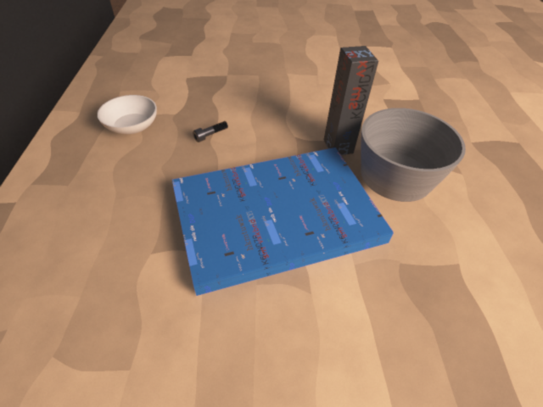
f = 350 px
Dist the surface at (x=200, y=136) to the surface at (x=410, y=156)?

29.6 centimeters

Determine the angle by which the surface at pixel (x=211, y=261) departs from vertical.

90 degrees

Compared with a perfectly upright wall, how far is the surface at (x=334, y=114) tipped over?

0 degrees

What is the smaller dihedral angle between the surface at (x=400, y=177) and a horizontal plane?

79 degrees

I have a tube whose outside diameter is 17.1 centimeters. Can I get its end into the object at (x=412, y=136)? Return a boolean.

false

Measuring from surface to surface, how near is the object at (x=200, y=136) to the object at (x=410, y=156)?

19.4 centimeters

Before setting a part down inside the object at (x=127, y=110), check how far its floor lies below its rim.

2.2 centimeters

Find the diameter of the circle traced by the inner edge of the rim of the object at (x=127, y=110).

7.7 centimeters

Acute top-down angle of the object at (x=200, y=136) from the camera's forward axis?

51 degrees

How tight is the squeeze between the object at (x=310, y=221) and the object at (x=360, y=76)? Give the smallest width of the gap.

0.4 centimeters

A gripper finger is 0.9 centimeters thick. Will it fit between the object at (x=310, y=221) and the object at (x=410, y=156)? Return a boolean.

true

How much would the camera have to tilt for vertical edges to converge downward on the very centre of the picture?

41 degrees

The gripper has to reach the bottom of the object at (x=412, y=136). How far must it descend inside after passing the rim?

6.3 centimeters

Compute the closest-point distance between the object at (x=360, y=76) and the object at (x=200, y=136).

14.2 centimeters

